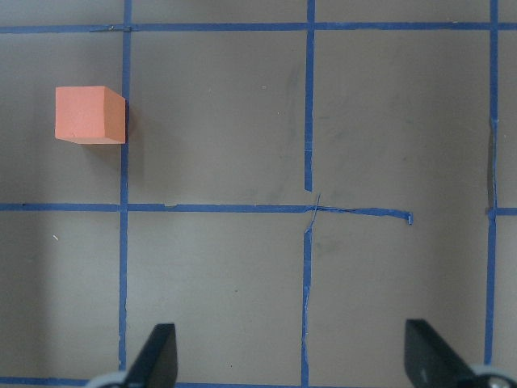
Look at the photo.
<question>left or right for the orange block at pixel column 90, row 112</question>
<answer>left</answer>
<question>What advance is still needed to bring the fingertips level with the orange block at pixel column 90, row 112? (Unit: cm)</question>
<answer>28.2</answer>
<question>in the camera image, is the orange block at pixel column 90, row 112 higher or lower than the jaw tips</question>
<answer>higher</answer>
